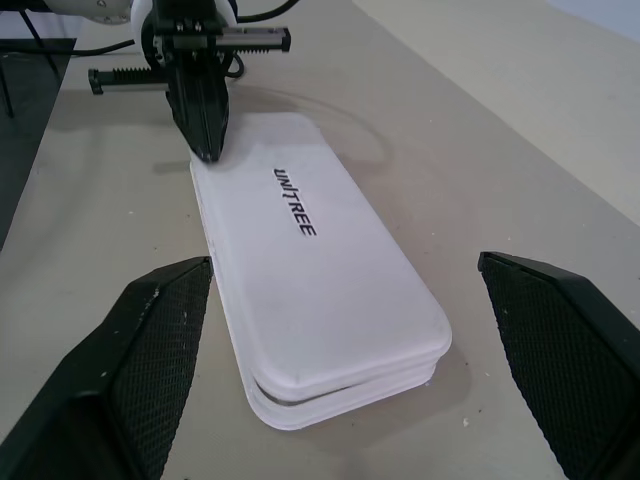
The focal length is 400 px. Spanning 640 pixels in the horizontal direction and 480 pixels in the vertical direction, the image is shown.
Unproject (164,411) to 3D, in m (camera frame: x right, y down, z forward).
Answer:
(-0.026, 0.030, 0.069)

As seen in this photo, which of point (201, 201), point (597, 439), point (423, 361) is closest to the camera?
point (597, 439)

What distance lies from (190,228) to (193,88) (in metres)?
0.080

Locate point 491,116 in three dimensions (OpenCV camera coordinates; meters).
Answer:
(0.159, -0.110, 0.353)

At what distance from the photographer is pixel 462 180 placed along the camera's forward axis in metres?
0.277

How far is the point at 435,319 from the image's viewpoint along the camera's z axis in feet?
0.530

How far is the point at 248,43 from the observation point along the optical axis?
0.227 m

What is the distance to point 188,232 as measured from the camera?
227 mm

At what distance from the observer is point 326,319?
15.7 cm

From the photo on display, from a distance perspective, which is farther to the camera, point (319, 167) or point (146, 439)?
point (319, 167)

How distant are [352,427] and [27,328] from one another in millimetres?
153

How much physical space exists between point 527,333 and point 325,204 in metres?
0.140

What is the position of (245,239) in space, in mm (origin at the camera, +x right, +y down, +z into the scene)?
(-32, 0, 186)

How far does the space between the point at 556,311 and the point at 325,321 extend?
0.314 feet

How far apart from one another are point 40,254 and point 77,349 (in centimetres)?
18.9

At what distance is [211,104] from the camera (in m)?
0.226

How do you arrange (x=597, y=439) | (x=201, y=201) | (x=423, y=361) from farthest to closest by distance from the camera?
(x=201, y=201)
(x=423, y=361)
(x=597, y=439)

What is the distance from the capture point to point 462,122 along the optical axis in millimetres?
339

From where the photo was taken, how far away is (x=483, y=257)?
0.102m

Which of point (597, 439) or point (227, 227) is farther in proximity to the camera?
point (227, 227)

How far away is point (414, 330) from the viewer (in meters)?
0.158

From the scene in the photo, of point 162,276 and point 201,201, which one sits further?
point 201,201
